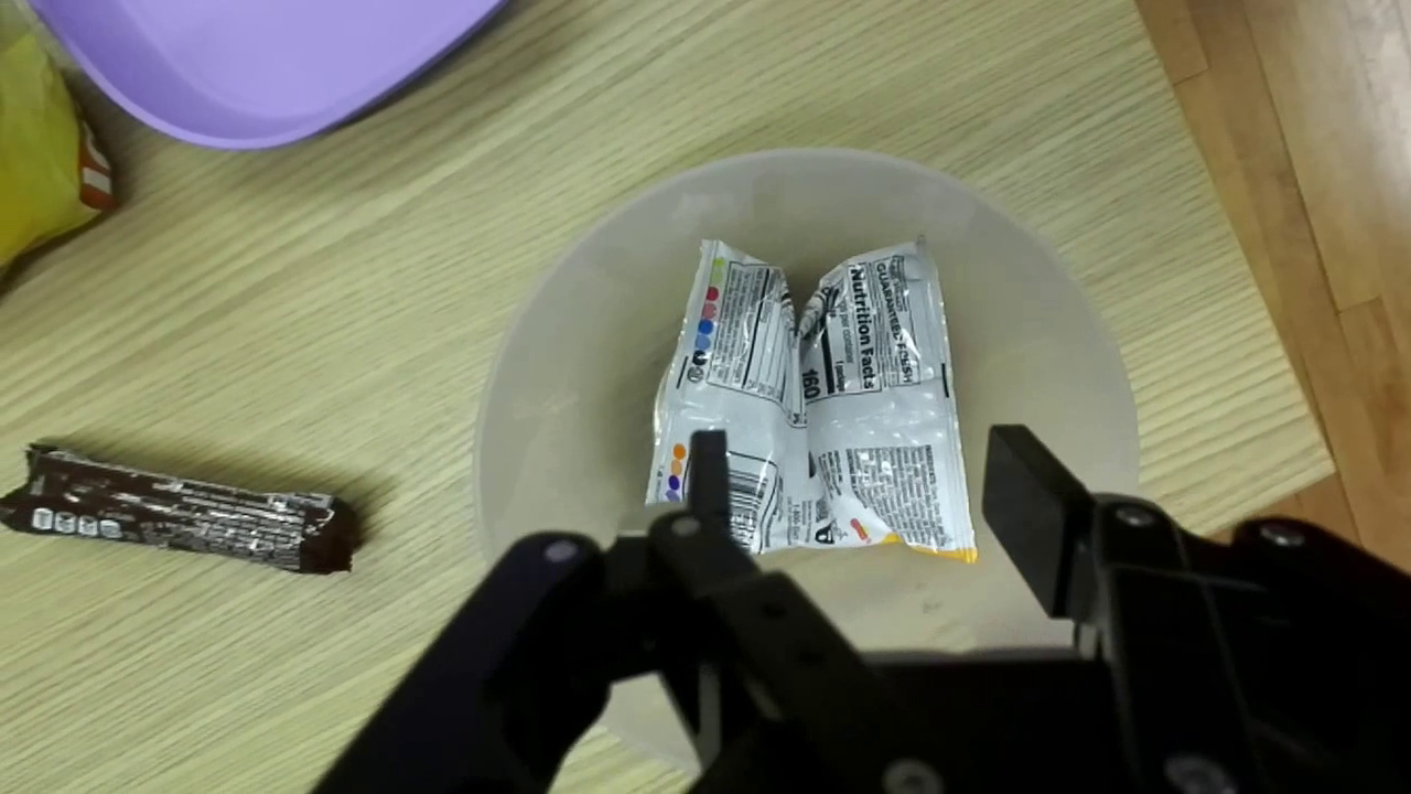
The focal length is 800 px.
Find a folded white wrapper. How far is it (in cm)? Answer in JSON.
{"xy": [876, 407], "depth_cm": 28.9}
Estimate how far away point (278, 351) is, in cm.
32.2
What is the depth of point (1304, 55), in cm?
100.2
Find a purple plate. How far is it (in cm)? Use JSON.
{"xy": [277, 78], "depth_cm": 30.2}
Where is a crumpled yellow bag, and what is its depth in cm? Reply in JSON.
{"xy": [38, 145], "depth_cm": 26.0}
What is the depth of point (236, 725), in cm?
35.1
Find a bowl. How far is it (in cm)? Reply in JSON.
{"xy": [534, 330], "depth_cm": 24.0}
